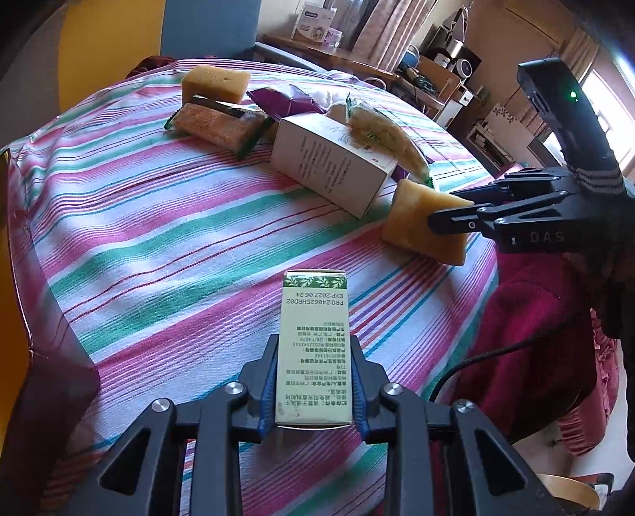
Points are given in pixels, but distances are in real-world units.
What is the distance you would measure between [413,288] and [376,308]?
42mm

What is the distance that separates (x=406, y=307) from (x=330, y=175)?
0.380 ft

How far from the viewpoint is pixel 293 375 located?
0.284 ft

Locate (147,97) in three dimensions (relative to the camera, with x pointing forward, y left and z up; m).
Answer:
(0.228, 0.234, 0.233)

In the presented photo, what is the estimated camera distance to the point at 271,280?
0.144 m

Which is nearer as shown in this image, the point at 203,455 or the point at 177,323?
the point at 203,455

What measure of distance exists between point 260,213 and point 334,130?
0.304ft

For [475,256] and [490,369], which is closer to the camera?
[490,369]

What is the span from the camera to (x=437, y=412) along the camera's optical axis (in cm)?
6.4

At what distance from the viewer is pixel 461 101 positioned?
155.0 cm

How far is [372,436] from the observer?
6.0 cm

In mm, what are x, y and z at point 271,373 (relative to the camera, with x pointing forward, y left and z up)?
(85, 17, -44)

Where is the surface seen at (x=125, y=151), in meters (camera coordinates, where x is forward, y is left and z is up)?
(0.168, 0.183, 0.108)

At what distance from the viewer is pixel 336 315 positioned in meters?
0.103

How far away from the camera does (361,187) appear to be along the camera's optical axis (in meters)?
0.183

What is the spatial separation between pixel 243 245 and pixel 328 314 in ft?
0.259

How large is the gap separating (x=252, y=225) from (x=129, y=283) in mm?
90

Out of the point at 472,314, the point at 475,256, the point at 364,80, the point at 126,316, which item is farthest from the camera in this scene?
the point at 364,80

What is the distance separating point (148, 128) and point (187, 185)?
126 millimetres

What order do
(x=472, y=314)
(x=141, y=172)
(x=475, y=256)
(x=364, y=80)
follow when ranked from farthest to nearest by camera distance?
(x=364, y=80) → (x=475, y=256) → (x=472, y=314) → (x=141, y=172)

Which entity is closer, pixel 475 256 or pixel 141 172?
pixel 141 172

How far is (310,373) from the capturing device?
0.088m

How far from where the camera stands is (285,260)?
0.510 feet
